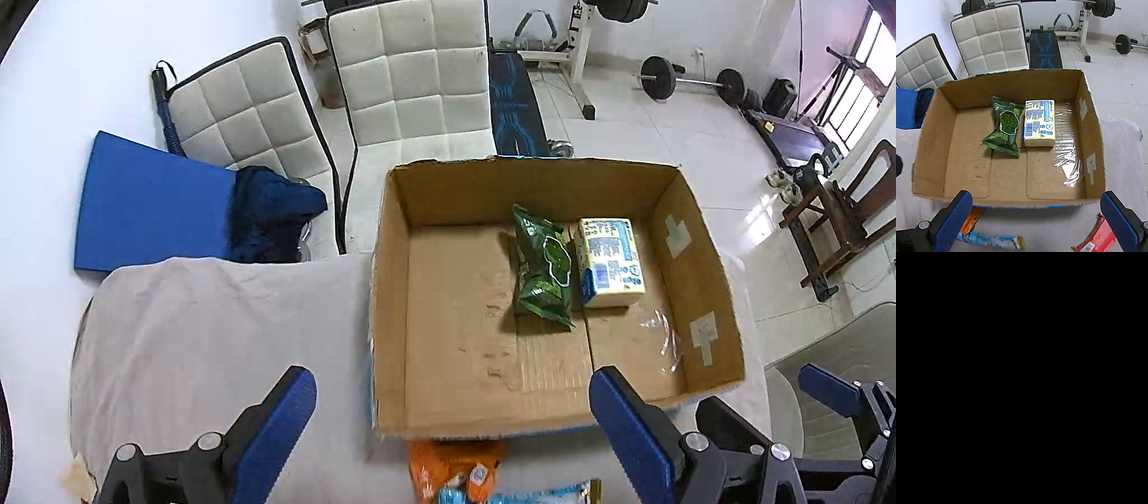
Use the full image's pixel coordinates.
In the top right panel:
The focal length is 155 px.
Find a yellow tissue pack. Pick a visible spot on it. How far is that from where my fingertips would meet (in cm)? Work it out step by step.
Where the fingertips would meet: at (1037, 189), depth ≈ 12.9 cm
Yellow tissue pack: at (1040, 123), depth ≈ 31.8 cm
Forward = object depth − fingertip depth = 31.8 − 12.9 = 18.9 cm
Right of the fingertips ≈ 0.7 cm
Down from the fingertips ≈ -8.5 cm
Straight-line distance = √(forward² + right² + down²) = √(18.9² + 0.7² + (-8.5)²) = 20.7 cm
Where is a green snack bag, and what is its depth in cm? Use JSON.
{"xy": [1005, 127], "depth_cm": 32.6}
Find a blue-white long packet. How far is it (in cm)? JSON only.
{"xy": [992, 241], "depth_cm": 27.2}
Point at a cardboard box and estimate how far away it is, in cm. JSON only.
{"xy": [924, 143], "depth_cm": 27.1}
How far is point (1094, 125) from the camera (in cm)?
26.4
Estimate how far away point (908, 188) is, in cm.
32.0
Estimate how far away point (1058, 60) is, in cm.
127.2
